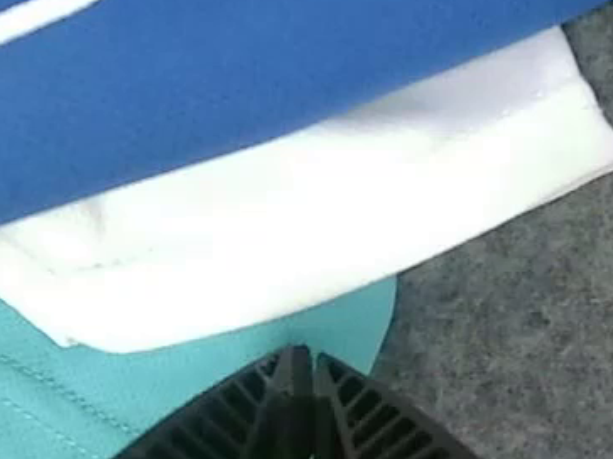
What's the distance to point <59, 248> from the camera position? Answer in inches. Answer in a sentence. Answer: Measured from the camera, point <59, 248> is 5.6 inches away.
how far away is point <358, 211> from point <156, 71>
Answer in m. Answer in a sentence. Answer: The distance of point <156, 71> from point <358, 211> is about 0.042 metres.
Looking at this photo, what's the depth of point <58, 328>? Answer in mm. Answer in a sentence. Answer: Measured from the camera, point <58, 328> is 142 millimetres away.
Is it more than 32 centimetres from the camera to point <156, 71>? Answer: no
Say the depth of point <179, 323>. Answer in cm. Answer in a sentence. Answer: From the viewpoint of this photo, point <179, 323> is 13.8 centimetres away.
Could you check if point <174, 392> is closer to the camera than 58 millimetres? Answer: no
